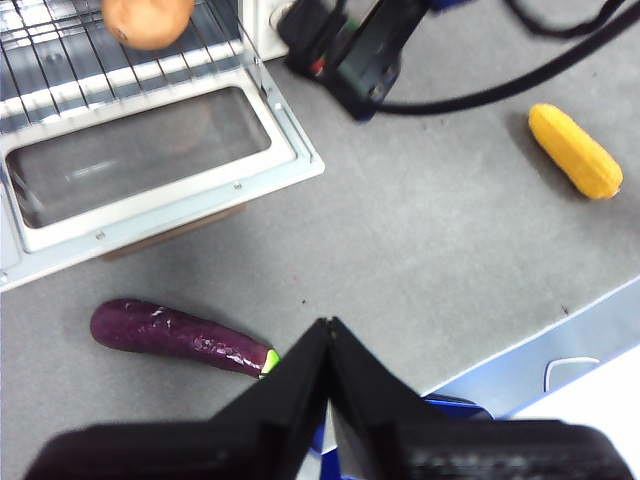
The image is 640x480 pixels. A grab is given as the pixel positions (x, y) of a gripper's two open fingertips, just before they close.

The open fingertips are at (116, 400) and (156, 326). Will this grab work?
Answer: No

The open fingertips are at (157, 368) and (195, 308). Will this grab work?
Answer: Yes

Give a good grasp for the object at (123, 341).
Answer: [[176, 373], [200, 307]]

